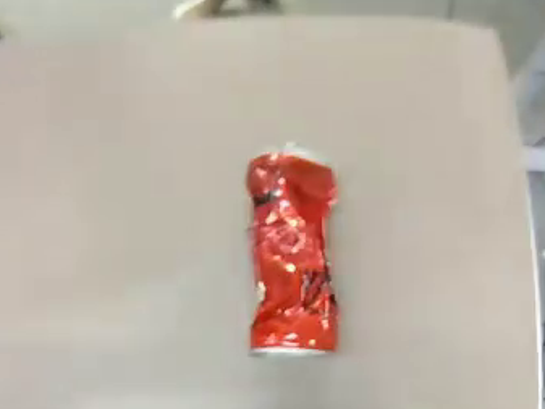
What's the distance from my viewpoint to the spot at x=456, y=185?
about 394 millimeters
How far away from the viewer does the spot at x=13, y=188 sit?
about 396 millimeters
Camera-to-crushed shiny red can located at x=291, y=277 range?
about 332 millimeters
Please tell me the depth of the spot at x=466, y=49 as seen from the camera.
about 431 millimeters
